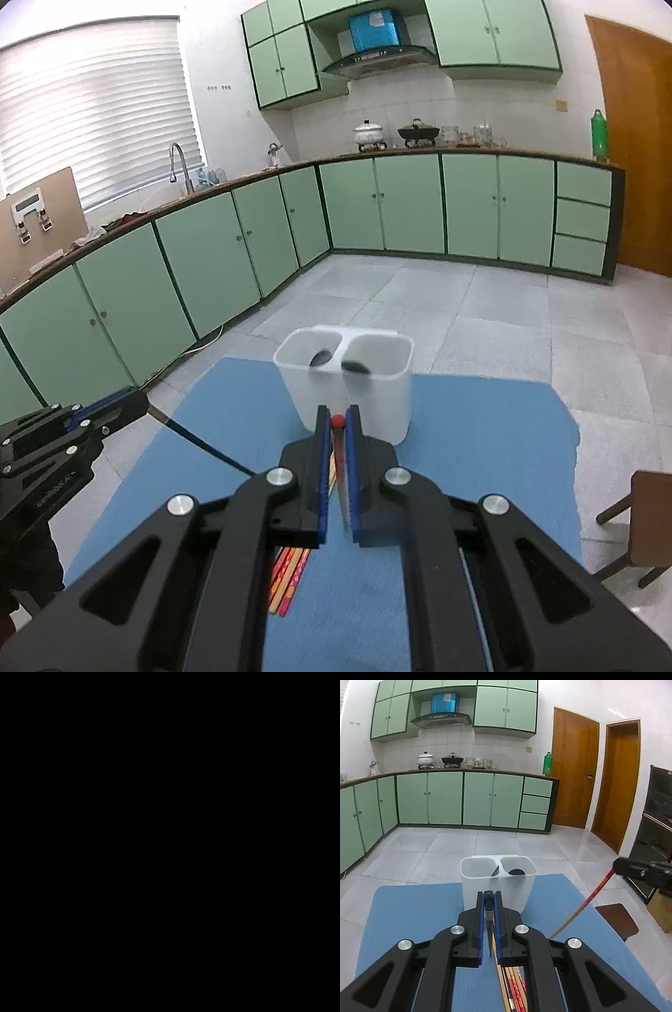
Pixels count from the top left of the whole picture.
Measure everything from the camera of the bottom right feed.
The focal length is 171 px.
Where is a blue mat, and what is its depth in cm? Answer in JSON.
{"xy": [422, 913], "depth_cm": 35.8}
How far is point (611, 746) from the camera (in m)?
1.843
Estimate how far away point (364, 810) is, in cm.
131.9
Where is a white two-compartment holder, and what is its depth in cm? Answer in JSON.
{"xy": [498, 885], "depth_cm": 31.3}
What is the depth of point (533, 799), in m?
2.009
